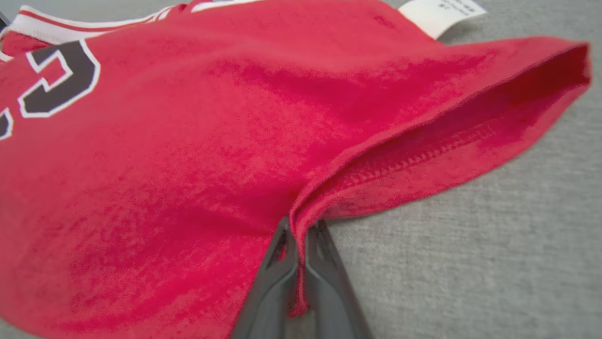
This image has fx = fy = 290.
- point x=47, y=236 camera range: 9.4 cm
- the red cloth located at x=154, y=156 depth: 9.9 cm
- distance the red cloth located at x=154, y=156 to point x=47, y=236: 4.5 cm
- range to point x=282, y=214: 9.5 cm
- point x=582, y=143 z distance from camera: 9.3 cm
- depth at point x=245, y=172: 9.4 cm
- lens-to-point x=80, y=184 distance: 9.8 cm
